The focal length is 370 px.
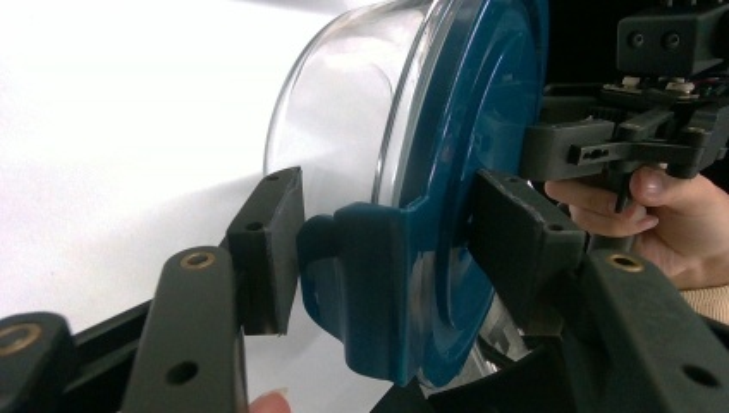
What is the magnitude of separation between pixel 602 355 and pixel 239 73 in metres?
0.22

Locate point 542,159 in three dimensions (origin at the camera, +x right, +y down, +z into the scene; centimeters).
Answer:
(7.7, -2.1, 16.2)

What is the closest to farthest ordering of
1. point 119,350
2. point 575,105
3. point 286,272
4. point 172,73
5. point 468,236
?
point 119,350 → point 286,272 → point 468,236 → point 172,73 → point 575,105

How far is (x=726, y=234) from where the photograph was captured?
0.743 ft

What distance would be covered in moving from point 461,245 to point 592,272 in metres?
0.05

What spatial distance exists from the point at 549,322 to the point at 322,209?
7.6cm

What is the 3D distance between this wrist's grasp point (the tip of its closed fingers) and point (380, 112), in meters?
0.02

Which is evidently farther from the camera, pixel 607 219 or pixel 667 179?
pixel 607 219

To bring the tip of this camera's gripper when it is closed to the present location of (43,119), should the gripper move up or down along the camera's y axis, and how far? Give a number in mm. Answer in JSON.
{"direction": "up", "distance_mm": 28}

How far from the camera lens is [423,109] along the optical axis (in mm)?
94

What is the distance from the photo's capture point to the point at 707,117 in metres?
0.17

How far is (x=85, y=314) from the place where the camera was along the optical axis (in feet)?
0.42

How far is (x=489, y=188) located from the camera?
102 mm

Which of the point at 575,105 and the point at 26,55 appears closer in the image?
the point at 26,55

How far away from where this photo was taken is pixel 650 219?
0.23 meters

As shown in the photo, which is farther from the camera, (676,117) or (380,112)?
(676,117)

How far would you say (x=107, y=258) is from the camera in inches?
5.43

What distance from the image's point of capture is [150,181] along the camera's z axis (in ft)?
0.52

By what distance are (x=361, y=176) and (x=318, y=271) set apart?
0.03 metres

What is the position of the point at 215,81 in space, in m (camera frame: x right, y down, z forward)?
(-0.081, -0.068, 0.202)

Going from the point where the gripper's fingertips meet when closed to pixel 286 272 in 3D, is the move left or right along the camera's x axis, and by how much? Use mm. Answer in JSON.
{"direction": "left", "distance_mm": 24}

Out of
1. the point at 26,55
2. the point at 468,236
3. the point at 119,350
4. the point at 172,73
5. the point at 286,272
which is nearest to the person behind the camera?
the point at 119,350

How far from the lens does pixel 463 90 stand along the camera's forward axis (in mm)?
95

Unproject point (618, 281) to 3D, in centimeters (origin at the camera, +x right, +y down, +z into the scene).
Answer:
(4.5, 1.3, 6.6)

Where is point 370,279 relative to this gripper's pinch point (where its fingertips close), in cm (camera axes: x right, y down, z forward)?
(-0.3, 2.3, -1.4)

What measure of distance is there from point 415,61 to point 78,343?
0.311 feet

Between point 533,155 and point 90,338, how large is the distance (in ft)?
0.54
